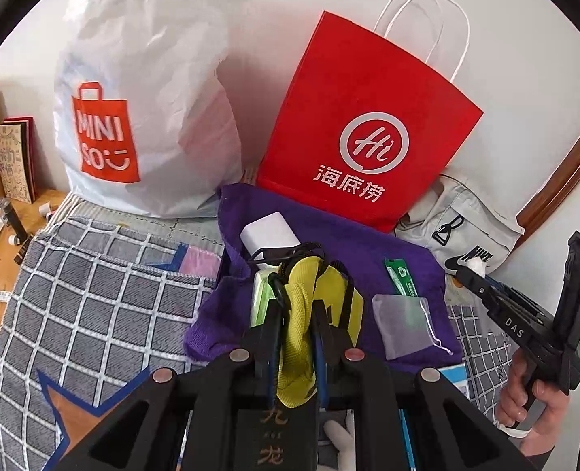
Q: distance camera point x=205, y=195
No need to be exact. Write numbers in words.
A: two hundred seventy-one millimetres
Q: Can you tell how far the dark box seen at x=273, y=444 is from the camera? No need to be exact. Write numbers in words.
A: one hundred twenty-nine millimetres
Q: I want to know how far the white Miniso plastic bag seen at x=136, y=96 is from the camera. No need to be exact. Write numbers in words.
A: one hundred thirty-eight millimetres
Q: How far from the camera would you say the translucent pouch seen at x=403, y=322 is? No need to be exact. Write numbers in words.
A: three hundred millimetres
